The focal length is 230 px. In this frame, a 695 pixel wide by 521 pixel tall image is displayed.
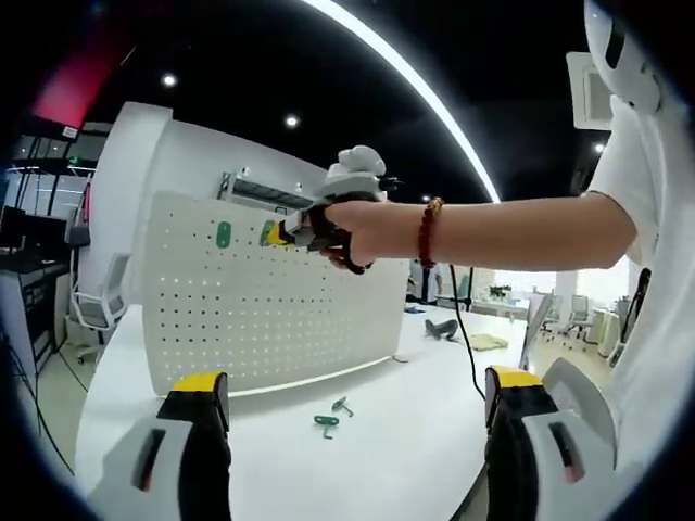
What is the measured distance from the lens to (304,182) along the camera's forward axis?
3.220m

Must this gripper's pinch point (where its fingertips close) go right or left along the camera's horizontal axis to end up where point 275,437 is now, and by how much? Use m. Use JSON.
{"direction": "left", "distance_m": 0.123}

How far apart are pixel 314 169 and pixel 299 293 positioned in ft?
10.794

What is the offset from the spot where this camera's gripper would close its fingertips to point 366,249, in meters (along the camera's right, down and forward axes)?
(0.015, -0.067, 0.106)

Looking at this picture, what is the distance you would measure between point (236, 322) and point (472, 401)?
0.552m

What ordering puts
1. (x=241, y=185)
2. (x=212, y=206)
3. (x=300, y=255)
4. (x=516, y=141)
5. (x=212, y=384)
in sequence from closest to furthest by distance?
(x=212, y=384), (x=212, y=206), (x=300, y=255), (x=241, y=185), (x=516, y=141)

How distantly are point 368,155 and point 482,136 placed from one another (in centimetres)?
331.5

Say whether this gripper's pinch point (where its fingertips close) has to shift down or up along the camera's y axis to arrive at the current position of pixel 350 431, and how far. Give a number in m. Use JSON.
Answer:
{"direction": "down", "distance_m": 0.240}

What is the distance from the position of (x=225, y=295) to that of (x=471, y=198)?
5.489 metres

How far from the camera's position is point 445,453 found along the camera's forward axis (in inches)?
10.27

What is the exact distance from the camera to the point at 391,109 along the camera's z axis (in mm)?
2362

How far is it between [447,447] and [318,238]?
0.402m

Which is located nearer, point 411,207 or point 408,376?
point 411,207

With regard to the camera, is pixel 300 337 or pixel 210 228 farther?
pixel 300 337

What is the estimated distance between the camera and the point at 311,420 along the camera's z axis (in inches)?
13.65

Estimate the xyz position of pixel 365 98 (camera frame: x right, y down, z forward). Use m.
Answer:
(0.140, -1.999, 2.207)

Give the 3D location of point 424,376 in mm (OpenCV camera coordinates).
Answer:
(203, 318, 587)

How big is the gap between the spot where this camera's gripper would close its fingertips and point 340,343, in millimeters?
461

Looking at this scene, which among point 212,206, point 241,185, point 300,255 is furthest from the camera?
point 241,185

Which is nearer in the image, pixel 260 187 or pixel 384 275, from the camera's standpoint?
pixel 384 275

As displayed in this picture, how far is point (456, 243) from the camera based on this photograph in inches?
6.83

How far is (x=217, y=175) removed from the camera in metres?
2.289

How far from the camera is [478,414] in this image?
0.370m

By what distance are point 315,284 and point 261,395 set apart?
27.2cm

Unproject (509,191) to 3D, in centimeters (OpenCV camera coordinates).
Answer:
(327.0, -155.7, 381.8)

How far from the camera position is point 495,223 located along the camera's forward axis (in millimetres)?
154

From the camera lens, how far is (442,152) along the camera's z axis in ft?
10.483
